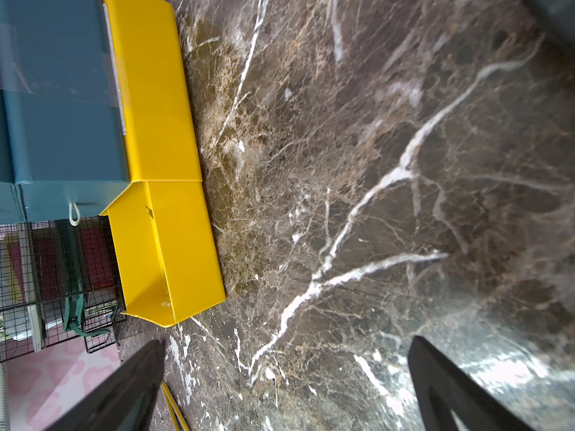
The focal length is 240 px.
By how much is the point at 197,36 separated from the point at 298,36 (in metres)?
0.157

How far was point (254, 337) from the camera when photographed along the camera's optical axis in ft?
0.818

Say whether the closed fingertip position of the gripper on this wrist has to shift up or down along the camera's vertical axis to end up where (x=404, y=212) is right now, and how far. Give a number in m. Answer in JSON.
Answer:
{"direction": "up", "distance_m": 0.052}

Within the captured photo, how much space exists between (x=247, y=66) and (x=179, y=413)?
50.1cm

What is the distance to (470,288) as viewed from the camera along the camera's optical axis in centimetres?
12.4

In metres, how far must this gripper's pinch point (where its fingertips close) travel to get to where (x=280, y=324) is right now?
0.132

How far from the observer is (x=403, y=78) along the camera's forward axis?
0.135 m

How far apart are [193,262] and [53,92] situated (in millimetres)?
182

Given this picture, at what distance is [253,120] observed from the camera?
220 mm

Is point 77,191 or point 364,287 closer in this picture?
point 364,287

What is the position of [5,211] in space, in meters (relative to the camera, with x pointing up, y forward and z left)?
(0.003, 0.236, 0.285)

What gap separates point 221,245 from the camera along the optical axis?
0.275 metres

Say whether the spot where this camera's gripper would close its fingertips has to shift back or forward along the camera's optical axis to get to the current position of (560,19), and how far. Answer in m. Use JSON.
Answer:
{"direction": "back", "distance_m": 0.017}

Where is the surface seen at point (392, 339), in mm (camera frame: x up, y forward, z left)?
(-72, 152, -65)

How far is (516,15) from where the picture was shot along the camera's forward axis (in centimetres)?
10.5

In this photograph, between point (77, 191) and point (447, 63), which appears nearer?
point (447, 63)

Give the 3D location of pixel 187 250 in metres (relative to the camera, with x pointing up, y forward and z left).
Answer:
(-0.034, 0.249, 0.105)

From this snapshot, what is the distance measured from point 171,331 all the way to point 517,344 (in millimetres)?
434

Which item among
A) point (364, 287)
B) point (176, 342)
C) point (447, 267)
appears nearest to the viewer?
point (447, 267)

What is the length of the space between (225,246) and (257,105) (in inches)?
5.63

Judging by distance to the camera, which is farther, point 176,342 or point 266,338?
point 176,342

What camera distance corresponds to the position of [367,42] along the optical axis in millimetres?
146

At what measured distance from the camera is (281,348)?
0.728 ft

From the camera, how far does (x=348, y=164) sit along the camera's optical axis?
0.530ft

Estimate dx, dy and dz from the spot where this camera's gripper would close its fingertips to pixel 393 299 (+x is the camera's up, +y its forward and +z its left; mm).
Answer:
(3, 55, -67)

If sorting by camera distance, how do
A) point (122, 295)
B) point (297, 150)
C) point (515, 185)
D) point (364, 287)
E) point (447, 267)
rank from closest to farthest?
point (515, 185) < point (447, 267) < point (364, 287) < point (297, 150) < point (122, 295)

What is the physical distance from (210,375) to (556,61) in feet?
1.307
